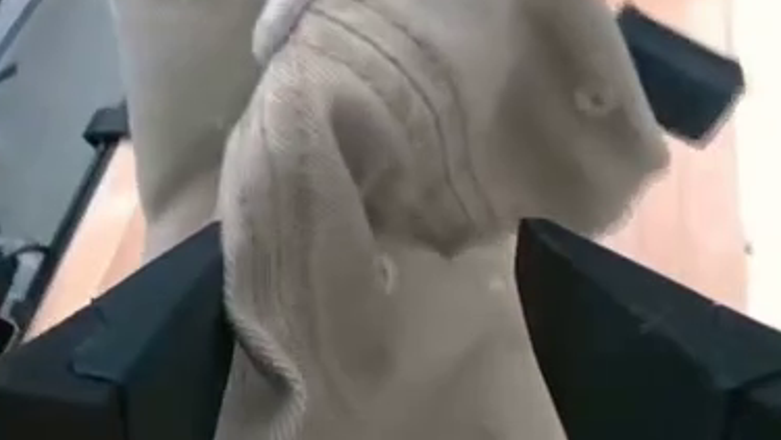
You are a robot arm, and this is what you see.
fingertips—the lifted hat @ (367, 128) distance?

Straight-line range from the fingertips to the lifted hat @ (367, 128): 0.9 inches.

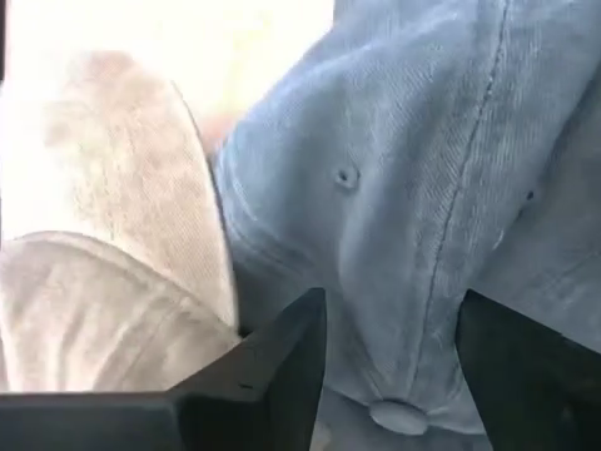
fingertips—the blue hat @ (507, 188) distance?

Straight-line range from the fingertips to the blue hat @ (507, 188): 1.7 inches.

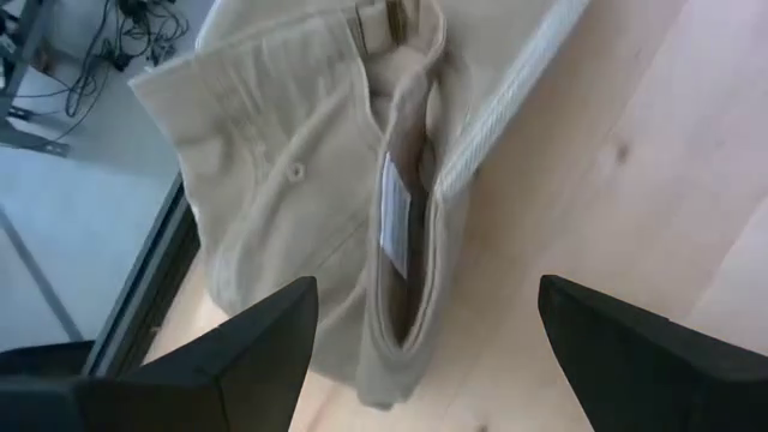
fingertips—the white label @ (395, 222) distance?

Straight-line range from the fingertips to the white label @ (395, 222): 0.8 inches.

